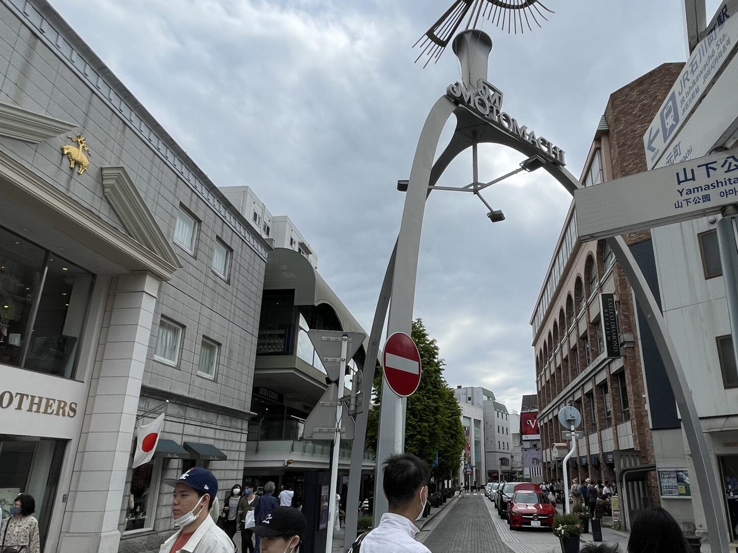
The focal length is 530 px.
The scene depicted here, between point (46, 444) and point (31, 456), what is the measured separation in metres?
0.39

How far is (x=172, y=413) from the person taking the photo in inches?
685

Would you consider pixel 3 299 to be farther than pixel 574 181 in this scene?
Yes

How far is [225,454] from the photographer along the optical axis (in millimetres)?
19431

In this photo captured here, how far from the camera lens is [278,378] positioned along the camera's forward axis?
26.2 metres

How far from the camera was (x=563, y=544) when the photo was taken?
42.1 ft

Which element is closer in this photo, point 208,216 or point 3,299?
point 3,299

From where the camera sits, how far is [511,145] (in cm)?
806

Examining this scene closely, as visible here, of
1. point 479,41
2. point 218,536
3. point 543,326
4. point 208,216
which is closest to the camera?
point 218,536

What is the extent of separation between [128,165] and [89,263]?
2.93 metres

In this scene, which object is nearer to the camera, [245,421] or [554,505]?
[245,421]

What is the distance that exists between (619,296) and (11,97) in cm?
2049

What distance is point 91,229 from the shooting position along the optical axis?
13.8 m

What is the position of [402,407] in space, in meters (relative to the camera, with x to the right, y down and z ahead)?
(0.38, 1.33, 5.26)

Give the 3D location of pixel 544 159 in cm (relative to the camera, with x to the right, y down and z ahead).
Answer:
(283, -184, 812)

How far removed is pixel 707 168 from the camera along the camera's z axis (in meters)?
2.26

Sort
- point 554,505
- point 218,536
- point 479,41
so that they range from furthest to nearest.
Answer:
1. point 554,505
2. point 479,41
3. point 218,536

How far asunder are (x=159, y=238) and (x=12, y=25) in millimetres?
5594

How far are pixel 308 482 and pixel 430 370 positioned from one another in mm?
25008

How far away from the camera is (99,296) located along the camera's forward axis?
16079 mm

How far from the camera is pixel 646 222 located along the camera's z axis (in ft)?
8.04

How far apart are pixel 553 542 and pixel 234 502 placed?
10.6 m

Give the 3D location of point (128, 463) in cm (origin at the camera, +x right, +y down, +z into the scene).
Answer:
(-602, 494, 1486)
